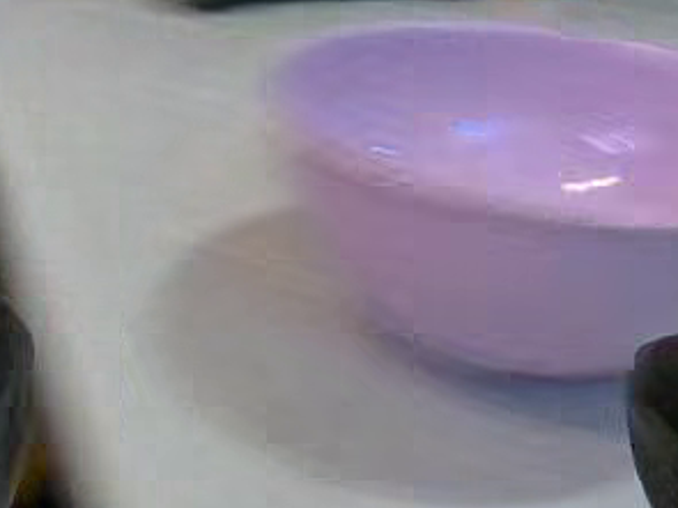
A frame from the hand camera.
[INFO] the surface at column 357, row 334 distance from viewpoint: 26.8 centimeters
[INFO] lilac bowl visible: Y
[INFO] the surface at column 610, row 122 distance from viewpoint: 29.6 centimeters
